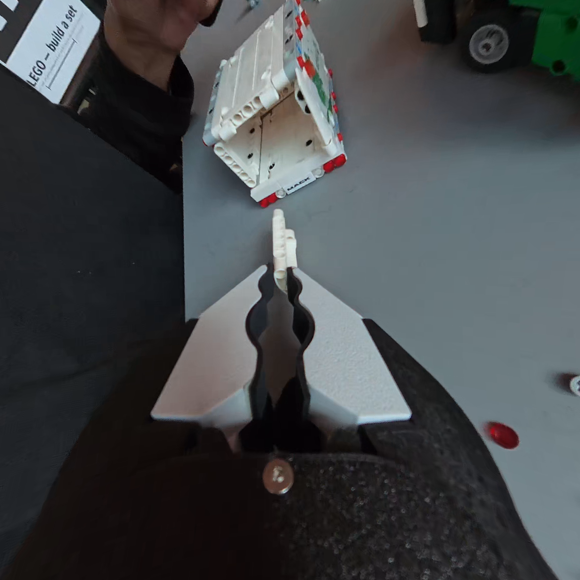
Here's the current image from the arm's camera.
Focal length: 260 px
Say which is more distant from the camera: the surface at (195, 181) or the surface at (446, 265). Answer: surface at (195, 181)
The surface at (351, 323) — depth, in metres? Answer: 0.094
Judging from the image, how far is the surface at (446, 265) from the surface at (482, 471), in metres? Answer: 0.096
Roughly how far is the surface at (195, 181) from the surface at (351, 323) in the actual scene, in metres? Answer: 0.273
